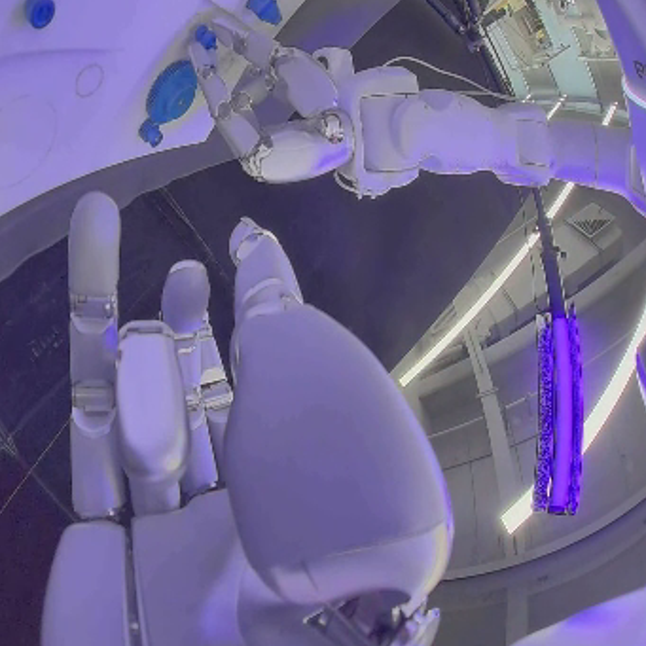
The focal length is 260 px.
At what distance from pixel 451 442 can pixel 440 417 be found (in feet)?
0.963

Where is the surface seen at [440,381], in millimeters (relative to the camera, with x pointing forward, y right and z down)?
(2886, 1395, 531)

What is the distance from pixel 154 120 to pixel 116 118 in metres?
0.042

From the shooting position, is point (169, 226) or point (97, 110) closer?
point (97, 110)

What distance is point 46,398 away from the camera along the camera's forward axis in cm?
39.4

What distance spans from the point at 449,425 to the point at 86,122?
10.007 ft

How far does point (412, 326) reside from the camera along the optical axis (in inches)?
46.66

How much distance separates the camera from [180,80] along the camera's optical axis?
0.179m

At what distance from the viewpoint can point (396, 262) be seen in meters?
1.023

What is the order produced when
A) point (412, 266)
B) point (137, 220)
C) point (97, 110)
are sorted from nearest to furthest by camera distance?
point (97, 110)
point (137, 220)
point (412, 266)

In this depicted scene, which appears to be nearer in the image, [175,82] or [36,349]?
[175,82]

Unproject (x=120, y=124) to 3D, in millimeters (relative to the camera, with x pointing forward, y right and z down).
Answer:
(163, -181, -157)

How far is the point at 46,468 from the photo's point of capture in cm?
35.5

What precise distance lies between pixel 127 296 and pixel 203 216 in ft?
1.088

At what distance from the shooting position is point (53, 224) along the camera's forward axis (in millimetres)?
158

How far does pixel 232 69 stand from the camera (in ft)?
0.834

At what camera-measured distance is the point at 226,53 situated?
22.0 centimetres

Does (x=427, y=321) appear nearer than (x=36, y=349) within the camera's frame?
No

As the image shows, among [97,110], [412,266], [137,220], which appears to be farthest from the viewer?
[412,266]

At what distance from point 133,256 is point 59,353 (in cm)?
32.2

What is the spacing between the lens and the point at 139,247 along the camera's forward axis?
62.3cm

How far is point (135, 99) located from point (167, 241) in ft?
2.063

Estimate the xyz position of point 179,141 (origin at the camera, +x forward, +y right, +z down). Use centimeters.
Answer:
(28.6, -19.0, -20.9)
